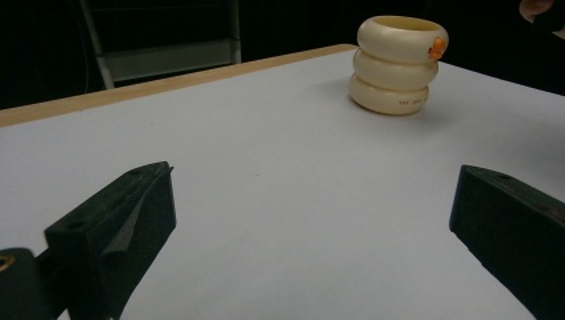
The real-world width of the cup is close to 9.6 centimeters.
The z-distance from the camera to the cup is 30.7 centimeters.
